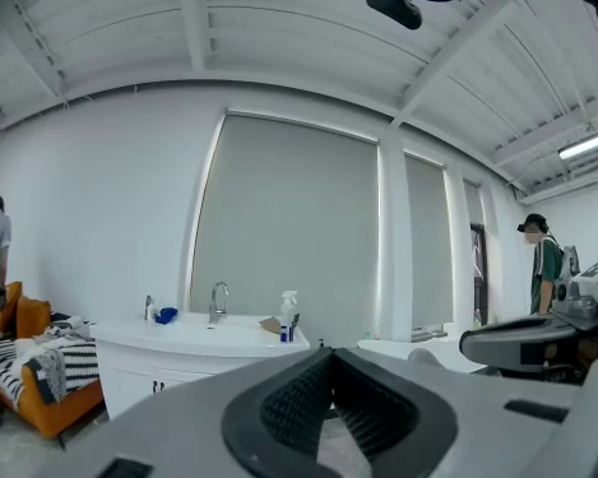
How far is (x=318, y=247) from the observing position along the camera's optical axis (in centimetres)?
156.5

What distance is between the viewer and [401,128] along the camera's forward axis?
6.179ft

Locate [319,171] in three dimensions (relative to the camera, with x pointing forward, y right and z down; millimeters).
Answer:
(1722, 176, -624)

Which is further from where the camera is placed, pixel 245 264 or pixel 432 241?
pixel 432 241

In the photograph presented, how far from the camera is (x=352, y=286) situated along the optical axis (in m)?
1.55

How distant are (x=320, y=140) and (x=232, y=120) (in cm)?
86.1

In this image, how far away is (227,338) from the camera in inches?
33.01

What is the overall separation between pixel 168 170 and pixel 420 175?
2.52 metres

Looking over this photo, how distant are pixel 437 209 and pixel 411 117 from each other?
3.652 feet

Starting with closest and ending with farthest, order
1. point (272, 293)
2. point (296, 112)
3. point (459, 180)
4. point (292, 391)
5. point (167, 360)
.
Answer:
point (292, 391) → point (167, 360) → point (272, 293) → point (296, 112) → point (459, 180)

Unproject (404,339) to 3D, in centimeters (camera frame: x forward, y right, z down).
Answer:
(132.8, 88.1, 85.7)

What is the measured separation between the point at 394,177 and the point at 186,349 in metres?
2.01

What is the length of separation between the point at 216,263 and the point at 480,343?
4.935ft

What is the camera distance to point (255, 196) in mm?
1558

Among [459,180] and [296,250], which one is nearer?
[296,250]

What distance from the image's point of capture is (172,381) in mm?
638

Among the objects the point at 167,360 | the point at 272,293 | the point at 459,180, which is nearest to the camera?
the point at 167,360

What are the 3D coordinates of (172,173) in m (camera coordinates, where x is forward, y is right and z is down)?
(1.311, -0.940, -0.488)

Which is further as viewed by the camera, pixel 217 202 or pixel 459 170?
pixel 459 170

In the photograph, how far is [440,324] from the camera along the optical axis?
1.61m

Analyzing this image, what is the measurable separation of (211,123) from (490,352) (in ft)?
6.37

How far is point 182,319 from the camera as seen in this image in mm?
1069

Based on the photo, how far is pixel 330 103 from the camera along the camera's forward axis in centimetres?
175.2
